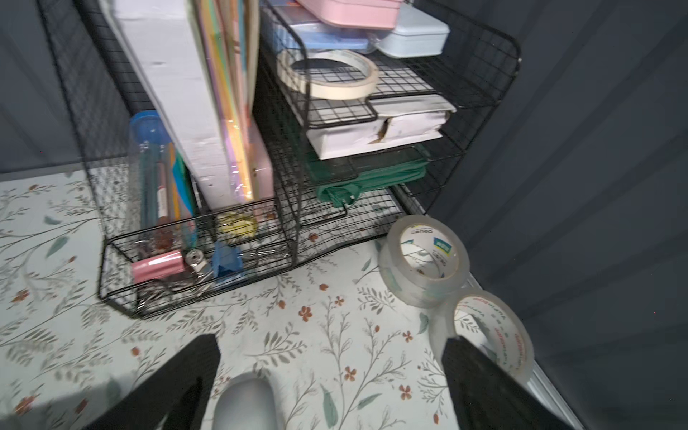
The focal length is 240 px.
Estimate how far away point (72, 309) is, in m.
0.268
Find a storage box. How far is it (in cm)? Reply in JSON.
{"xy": [361, 14], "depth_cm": 22.4}
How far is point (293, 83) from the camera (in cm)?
19.9
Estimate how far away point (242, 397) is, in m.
0.229
